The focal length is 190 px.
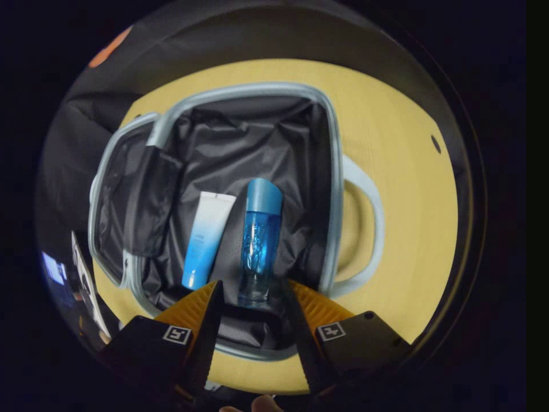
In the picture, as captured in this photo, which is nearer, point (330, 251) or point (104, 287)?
point (330, 251)

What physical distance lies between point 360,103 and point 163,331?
435 mm

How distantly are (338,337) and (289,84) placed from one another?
0.27m

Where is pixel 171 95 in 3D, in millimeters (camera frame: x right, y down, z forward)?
(-255, -348, 365)

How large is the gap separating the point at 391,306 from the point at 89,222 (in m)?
0.59

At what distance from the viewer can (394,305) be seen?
0.679 feet

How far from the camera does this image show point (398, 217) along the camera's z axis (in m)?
0.24

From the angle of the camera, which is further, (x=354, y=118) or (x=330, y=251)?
(x=354, y=118)

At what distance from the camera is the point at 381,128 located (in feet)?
0.90

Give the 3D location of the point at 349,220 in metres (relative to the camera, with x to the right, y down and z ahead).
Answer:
(0.102, 0.020, 0.238)

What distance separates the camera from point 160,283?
203mm

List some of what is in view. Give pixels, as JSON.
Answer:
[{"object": "tube", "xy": [207, 240]}, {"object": "bottle", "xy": [258, 240]}]

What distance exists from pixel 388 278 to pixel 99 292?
0.67 metres

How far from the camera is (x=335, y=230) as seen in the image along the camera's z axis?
15.0 cm

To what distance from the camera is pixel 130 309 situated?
25.1cm

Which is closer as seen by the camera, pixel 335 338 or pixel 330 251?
pixel 335 338

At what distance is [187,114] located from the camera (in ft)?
0.76

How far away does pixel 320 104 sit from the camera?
18.7cm
